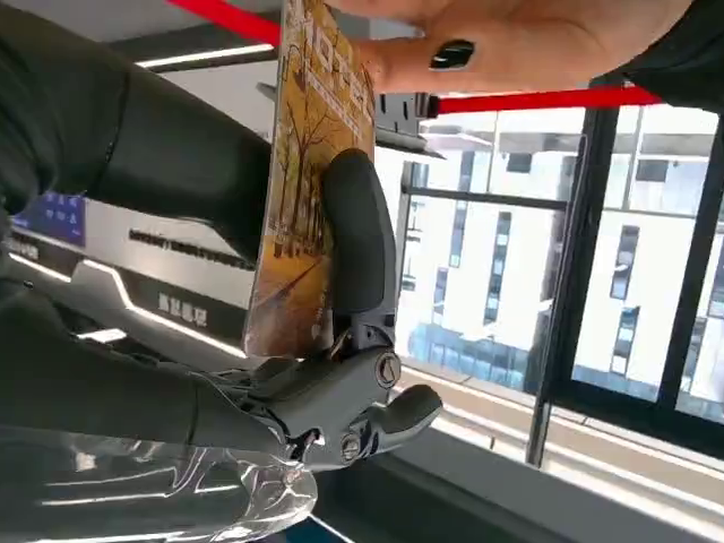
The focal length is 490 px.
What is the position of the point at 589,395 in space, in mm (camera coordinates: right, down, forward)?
(1615, 881, 3490)

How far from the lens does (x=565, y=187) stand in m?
3.69

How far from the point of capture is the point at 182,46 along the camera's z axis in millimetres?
4544

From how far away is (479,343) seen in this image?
13.809 ft

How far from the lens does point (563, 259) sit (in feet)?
11.45

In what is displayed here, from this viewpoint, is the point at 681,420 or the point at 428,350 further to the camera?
the point at 428,350

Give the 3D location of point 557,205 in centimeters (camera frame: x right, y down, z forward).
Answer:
(147.8, -50.2, 374.4)

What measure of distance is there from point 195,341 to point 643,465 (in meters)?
3.77

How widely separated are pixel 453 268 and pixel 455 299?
0.27m

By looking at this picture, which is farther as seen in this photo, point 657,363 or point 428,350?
point 428,350

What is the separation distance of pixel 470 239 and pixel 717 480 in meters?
2.40

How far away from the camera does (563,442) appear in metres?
3.86

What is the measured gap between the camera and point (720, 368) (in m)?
3.11

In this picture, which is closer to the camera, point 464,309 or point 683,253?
point 683,253

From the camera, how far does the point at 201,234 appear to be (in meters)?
4.36

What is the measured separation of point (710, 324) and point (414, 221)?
2370 millimetres

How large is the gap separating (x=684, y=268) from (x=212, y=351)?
3677 mm

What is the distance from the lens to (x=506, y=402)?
4064mm

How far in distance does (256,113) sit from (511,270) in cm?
240.8

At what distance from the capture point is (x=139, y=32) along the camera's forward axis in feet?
16.03

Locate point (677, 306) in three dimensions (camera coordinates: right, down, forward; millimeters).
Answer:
(2063, 227, 3231)
